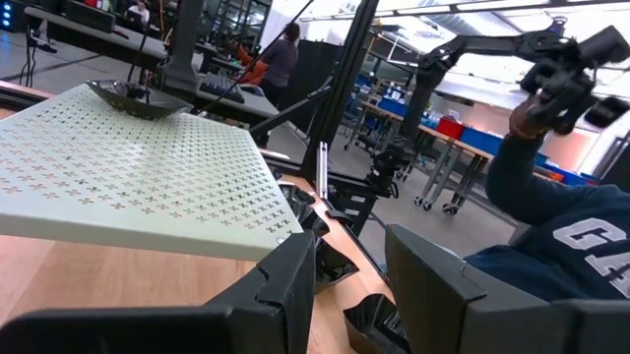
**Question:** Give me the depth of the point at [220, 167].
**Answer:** 30.7 centimeters.

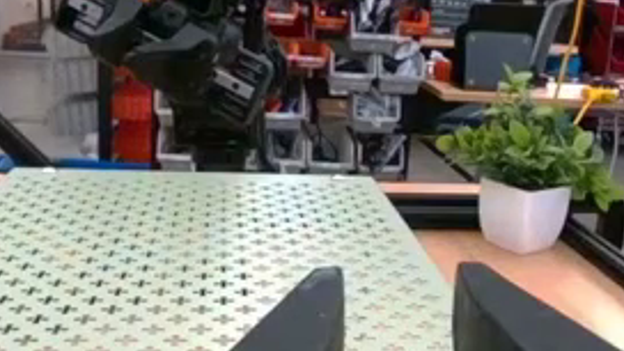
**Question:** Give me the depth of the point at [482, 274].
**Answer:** 9.9 centimeters.

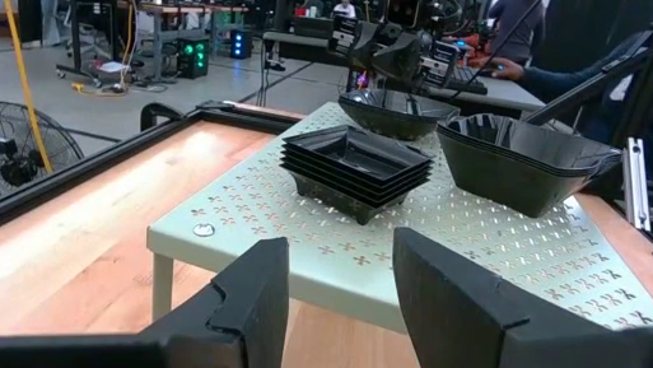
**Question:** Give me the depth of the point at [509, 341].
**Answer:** 5.8 centimeters.

